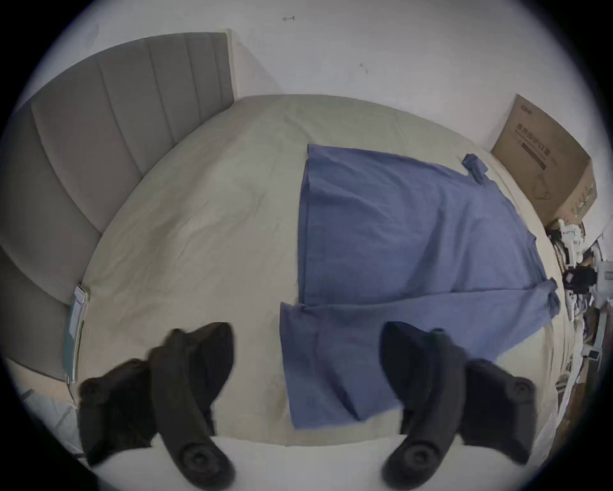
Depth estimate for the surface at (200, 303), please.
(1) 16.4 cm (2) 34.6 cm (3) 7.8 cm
(1) 16.4 cm
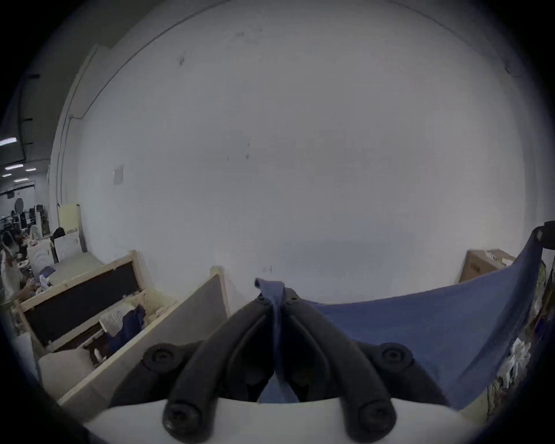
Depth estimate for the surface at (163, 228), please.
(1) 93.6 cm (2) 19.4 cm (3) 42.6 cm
(1) 93.6 cm
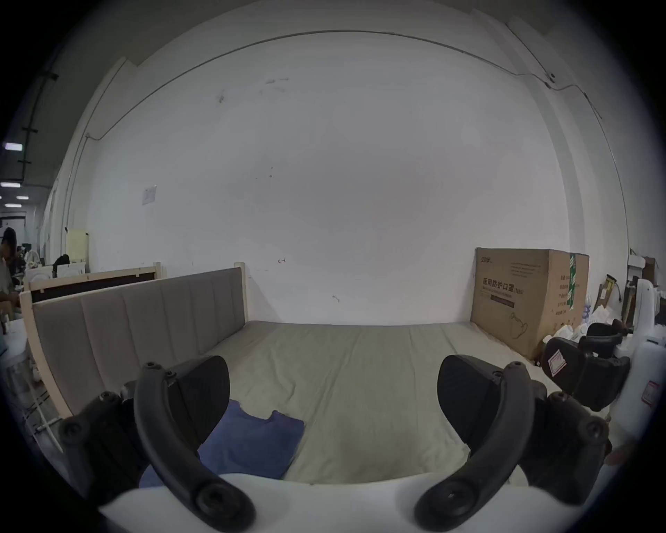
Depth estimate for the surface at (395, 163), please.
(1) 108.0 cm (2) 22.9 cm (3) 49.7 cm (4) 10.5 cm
(1) 108.0 cm
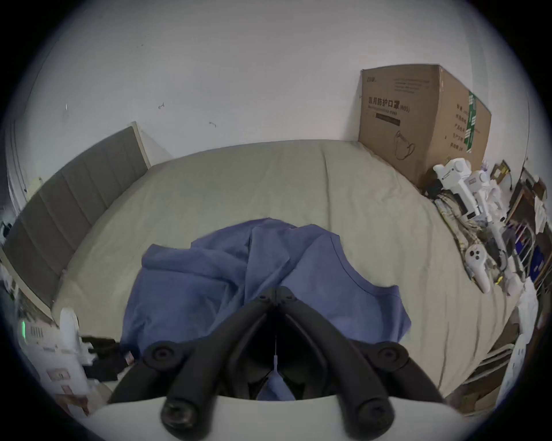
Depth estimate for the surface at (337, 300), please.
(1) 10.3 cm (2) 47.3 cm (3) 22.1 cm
(3) 22.1 cm
